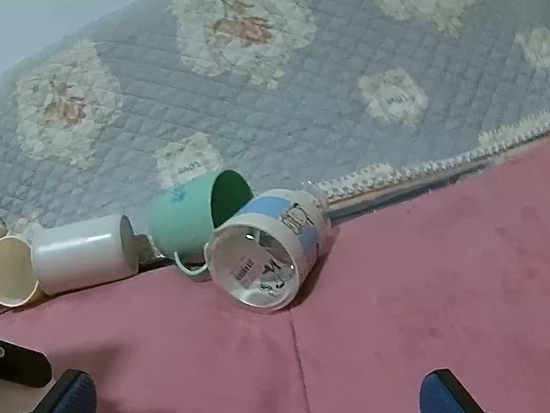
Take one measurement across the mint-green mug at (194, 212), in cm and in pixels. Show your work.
True size: about 10.0 cm
Endpoints: (170, 259), (217, 171)
Apparent size = sqrt((217 - 170)^2 + (259 - 171)^2) = 100 px
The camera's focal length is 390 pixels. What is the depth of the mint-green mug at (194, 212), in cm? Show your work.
Depth = focal length * true size / apparent size = 390 * 10.0 / 100 = 39.0 cm
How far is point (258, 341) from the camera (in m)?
0.28
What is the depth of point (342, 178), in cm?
45.9
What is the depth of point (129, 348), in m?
0.29
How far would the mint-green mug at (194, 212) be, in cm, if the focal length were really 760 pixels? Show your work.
Depth = focal length * true size / apparent size = 760 * 10.0 / 100 = 76.0 cm
